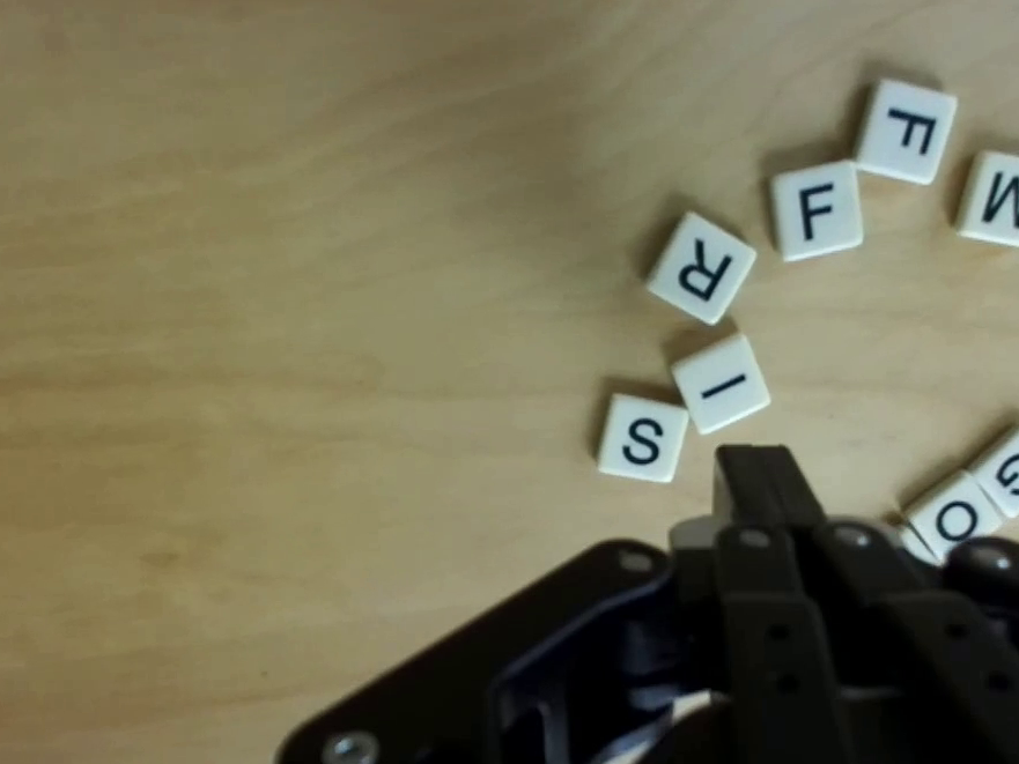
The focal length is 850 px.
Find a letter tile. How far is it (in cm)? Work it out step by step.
Pixel: (818, 209)
Edges: (808, 166), (826, 253)
Size in the image = sqrt((826 - 808)^2 + (253 - 166)^2) = 89 px
Actual size ≈ 1.9 cm
Depth = focal length * actual size / size in the image = 850 * 1.9 / 89 = 18.1 cm
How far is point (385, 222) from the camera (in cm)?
17.8
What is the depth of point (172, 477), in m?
0.188
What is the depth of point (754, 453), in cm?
16.3
